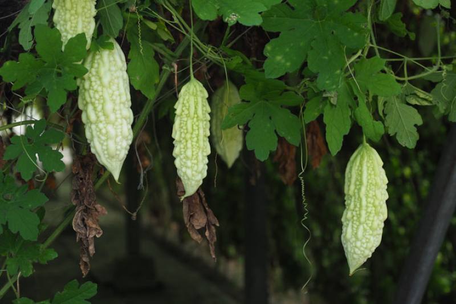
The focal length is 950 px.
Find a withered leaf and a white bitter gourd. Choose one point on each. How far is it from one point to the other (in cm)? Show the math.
Withered leaf: at (86, 209), depth: about 139.3 cm
White bitter gourd: at (107, 107), depth: about 128.9 cm
Offset across the image: about 15.0 cm
Depth offset = 139.3 - 128.9 = 10.4 cm
Straight-line distance = sqrt(offset across the image^2 + depth offset^2) = sqrt(15.0^2 + 10.4^2) = 18.3 cm
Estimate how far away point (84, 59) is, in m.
1.316
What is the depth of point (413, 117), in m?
1.447
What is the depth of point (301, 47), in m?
1.333
